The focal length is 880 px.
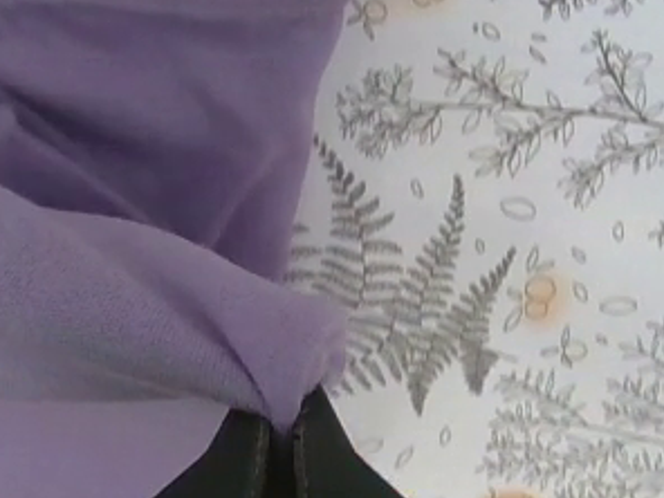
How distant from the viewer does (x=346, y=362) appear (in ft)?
0.887

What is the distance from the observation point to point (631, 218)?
25.5 centimetres

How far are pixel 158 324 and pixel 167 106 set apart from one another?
0.092 meters

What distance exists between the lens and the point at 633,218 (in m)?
0.255

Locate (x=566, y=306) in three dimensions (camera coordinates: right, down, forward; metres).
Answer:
(0.070, 0.017, 0.266)

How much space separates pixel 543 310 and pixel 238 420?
16.5 centimetres

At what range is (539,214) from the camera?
25.4 centimetres

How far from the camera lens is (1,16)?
0.709 feet

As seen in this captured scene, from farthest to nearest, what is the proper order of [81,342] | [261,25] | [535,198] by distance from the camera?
[535,198] > [261,25] > [81,342]

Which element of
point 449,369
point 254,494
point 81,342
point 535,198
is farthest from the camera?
point 449,369

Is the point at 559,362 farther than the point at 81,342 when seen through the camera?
Yes

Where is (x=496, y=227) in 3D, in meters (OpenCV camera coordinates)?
(0.047, -0.006, 0.255)

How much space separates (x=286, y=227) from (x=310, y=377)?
10.8 cm

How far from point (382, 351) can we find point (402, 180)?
54 millimetres

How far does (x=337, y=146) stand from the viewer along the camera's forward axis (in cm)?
24.5

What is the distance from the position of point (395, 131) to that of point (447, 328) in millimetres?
63

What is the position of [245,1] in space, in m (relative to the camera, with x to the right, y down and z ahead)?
(-0.021, -0.060, 0.217)

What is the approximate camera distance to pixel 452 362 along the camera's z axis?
272 millimetres

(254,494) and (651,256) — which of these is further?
(651,256)

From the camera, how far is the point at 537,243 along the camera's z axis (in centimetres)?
25.8

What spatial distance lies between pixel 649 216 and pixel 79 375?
17.0 centimetres

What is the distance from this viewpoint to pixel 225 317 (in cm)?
14.9
